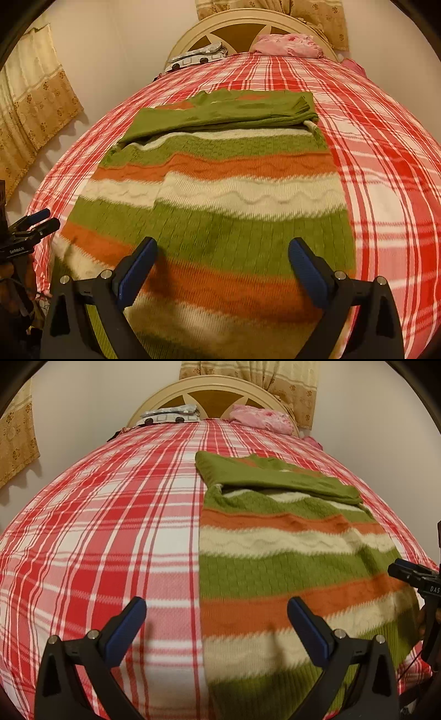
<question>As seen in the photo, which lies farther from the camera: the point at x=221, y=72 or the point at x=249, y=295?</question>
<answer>point at x=221, y=72</answer>
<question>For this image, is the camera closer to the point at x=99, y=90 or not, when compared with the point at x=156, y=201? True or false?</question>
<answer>False.</answer>
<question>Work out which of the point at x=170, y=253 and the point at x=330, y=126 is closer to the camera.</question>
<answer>point at x=170, y=253</answer>
